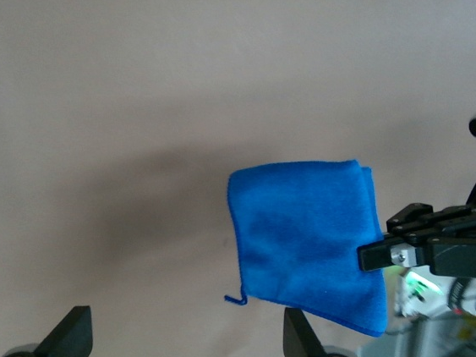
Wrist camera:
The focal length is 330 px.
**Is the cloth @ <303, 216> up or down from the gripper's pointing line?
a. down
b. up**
b. up

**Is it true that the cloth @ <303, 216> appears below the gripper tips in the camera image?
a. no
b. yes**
a. no

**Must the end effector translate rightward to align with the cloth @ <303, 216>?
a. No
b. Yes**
b. Yes

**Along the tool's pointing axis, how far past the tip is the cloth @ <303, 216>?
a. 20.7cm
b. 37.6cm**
a. 20.7cm

